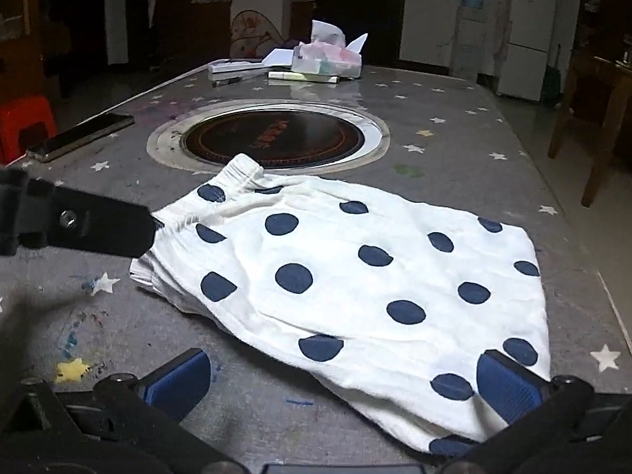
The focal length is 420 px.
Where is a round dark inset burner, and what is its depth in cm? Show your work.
Position in the image: (280, 139)
Edge pixels: (184, 138), (364, 138)
Size in pixels = 364 - 184 = 180 px
True size ≈ 23.2 cm
Depth = focal length · true size / size in pixels = 420 · 23.2 / 180 = 54.1 cm
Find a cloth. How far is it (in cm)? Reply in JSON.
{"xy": [378, 293], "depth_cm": 21.9}
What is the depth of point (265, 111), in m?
0.597
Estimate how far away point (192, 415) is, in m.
0.179
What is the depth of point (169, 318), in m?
0.231
